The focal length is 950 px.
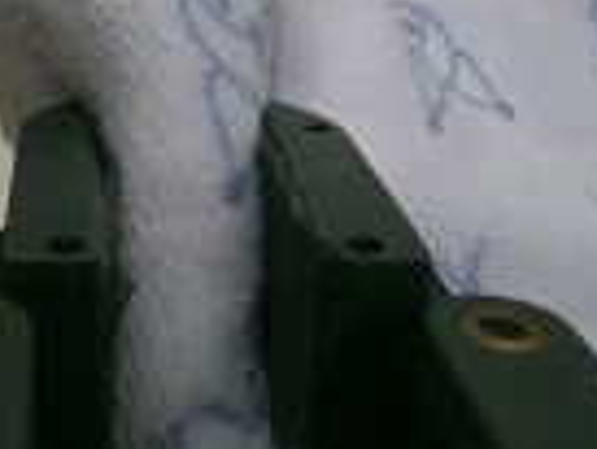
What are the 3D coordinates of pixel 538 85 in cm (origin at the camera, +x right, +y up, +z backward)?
(3.6, 2.2, -15.9)

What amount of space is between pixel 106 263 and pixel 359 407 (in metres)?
0.03

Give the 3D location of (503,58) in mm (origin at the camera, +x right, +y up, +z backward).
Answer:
(31, 26, -158)

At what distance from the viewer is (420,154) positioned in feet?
0.45

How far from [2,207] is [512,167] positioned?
214 mm

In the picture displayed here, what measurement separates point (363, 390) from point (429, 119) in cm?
6.7

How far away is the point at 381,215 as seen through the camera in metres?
0.09

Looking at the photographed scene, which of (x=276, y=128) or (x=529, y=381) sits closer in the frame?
(x=529, y=381)

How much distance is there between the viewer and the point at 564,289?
0.461 feet

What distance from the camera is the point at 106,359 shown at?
8.5 centimetres

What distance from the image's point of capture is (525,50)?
0.16 meters

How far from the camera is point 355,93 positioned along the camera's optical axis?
126 millimetres

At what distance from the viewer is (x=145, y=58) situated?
91 mm

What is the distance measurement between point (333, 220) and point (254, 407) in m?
0.02

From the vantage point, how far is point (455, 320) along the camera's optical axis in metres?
0.08

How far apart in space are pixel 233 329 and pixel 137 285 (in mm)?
10

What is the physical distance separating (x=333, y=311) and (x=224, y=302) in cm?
1.7

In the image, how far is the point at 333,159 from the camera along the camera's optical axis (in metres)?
0.09

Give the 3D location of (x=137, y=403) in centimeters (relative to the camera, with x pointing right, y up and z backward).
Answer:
(-1.6, -1.7, -9.2)
